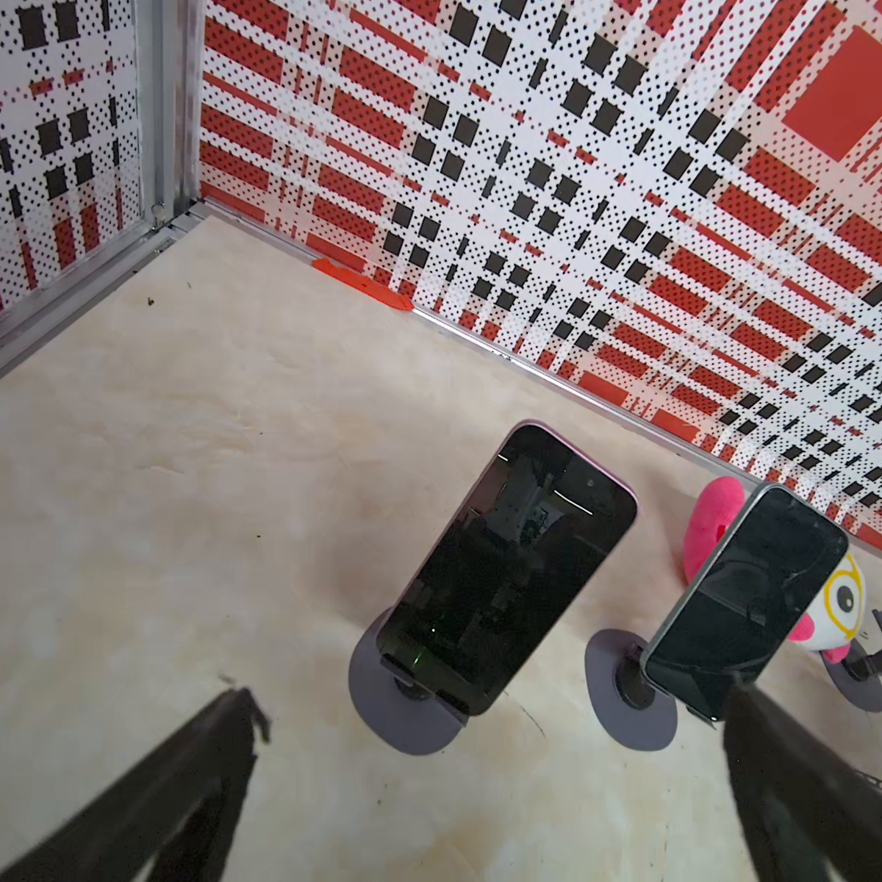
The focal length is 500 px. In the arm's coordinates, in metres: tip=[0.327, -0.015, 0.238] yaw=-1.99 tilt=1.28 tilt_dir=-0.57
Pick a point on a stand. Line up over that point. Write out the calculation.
Stand: pixel (633, 708)
Where the gripper would land: (284, 871)
Gap right in the picture: about 0.232 m
Gap up in the picture: about 0.096 m
Picture right, in the arm's axes = (cos(yaw), sin(yaw)) = (cos(-1.99), sin(-1.99)) = (-0.407, -0.913)
Picture up, in the arm's axes = (-sin(yaw), cos(yaw)) = (0.913, -0.407)
Move = gap right * picture right + gap up * picture up = 0.232 * (-0.407, -0.913) + 0.096 * (0.913, -0.407) = (-0.007, -0.251) m
Target = tip + move = (0.327, -0.015) + (-0.007, -0.251) = (0.320, -0.266) m
Length of the move = sqrt((-0.007)^2 + (-0.251)^2) = 0.251 m
Lined up before moving (within 0.02 m)? 0.251 >= 0.02, so no
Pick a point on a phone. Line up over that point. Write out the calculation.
Phone: pixel (545, 516)
Where the gripper would land: (284, 871)
Gap right in the picture: about 0.065 m
Gap up in the picture: about 0.111 m
Picture right, in the arm's axes = (cos(yaw), sin(yaw)) = (cos(-1.99), sin(-1.99)) = (-0.407, -0.913)
Picture up, in the arm's axes = (-sin(yaw), cos(yaw)) = (0.913, -0.407)
Move = gap right * picture right + gap up * picture up = 0.065 * (-0.407, -0.913) + 0.111 * (0.913, -0.407) = (0.075, -0.105) m
Target = tip + move = (0.327, -0.015) + (0.075, -0.105) = (0.402, -0.120) m
Length of the move = sqrt(0.075^2 + (-0.105)^2) = 0.129 m
Lined up before moving (within 0.02 m)? 0.129 >= 0.02, so no
